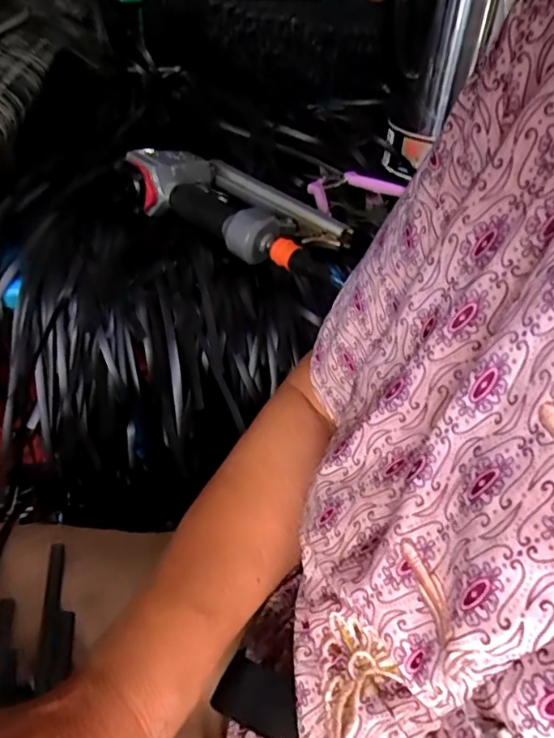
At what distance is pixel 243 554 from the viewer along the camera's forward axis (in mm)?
289

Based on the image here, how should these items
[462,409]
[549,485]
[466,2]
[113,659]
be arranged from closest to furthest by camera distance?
[549,485] < [462,409] < [113,659] < [466,2]

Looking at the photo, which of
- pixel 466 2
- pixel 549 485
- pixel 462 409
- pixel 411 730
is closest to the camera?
pixel 549 485

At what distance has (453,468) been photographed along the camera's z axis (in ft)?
0.644

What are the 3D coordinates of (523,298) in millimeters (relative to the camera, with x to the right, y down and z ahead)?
(78, -22, 177)

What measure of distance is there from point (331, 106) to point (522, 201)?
871mm

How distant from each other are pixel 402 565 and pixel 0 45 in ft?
2.458

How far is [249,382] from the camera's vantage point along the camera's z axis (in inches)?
22.38

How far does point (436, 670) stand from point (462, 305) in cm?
12.6

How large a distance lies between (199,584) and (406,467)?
4.65 inches

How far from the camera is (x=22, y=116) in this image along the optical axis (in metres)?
0.616

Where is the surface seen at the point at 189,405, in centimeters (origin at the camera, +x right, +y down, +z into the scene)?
(-8.8, 3.6, 56.7)

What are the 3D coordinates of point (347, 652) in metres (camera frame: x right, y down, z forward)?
(0.030, 0.122, 0.241)

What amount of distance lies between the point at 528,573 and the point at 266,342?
420 mm

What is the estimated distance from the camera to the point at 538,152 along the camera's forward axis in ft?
0.654

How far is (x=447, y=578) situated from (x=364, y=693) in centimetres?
7.7

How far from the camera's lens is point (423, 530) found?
0.201 metres

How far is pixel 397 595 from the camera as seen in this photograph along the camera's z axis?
0.203 m

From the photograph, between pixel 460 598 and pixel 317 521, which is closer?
pixel 460 598

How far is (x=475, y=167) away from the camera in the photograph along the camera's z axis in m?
0.220

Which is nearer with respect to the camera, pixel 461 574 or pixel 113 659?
pixel 461 574

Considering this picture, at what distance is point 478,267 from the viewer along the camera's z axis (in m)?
0.217

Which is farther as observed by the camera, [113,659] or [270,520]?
[270,520]
